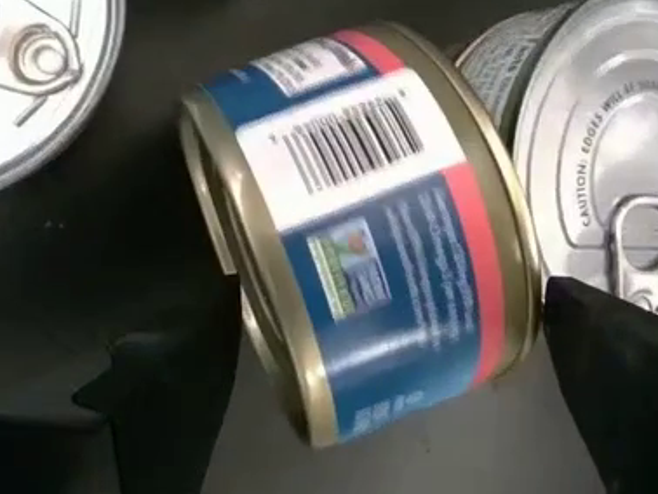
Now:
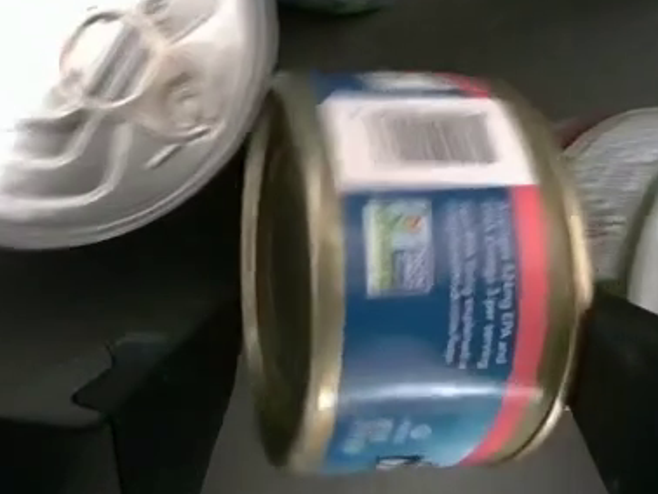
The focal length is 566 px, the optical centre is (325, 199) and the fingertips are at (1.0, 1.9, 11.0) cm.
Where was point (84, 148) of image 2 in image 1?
out of view
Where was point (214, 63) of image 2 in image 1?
[68, 12]
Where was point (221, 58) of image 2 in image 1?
[74, 4]
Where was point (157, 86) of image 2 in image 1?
[8, 40]
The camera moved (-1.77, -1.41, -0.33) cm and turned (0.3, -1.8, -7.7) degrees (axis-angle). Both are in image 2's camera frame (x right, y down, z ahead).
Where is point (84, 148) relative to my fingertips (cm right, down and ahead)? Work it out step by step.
In image 1: out of view, so can't triangulate
Estimated depth ≈ 10.1 cm
Right of the camera = (x - centre x) * depth / focal length = (84 - 325) * 10.1 / 566 = -4.3 cm
Down from the camera = (y - centre y) * depth / focal length = (148 - 199) * 10.1 / 566 = -0.9 cm
Offset = (right, down, depth) - fingertips = (-4.3, -0.9, 10.1) - (1.0, 1.9, 11.0) = (-5.3, -2.8, -0.9) cm
Between the fingers? no
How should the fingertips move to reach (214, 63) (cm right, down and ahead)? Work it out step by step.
In image 1: (68, 12)
Lens distortion: small
Corrected for the turn = (68, 12) rotated by (-0.3, 1.8, 7.7) degrees = (116, -13)
Parallax in x = 116 - 214 = -98 px
Pixels from centre = 116 - 325 = -209 px
Depth = (focal length * move right - pixels from centre * move ahead) / parallax = (566 * (-1.77) - (-209) * (-0.33)) / (-98) = (-1001.82 - 68.97) / (-98) = -1070.79 / (-98) = 10.9 cm
Right of the camera = (x - centre x) * depth / focal length = (214 - 325) * 10.9 / 566 = -2.1 cm
Down from the camera = (y - centre y) * depth / focal length = (63 - 199) * 10.9 / 566 = -2.6 cm
Offset = (right, down, depth) - fingertips = (-2.1, -2.6, 10.9) - (1.0, 1.9, 11.0) = (-3.1, -4.5, -0.1) cm
Between the fingers? no
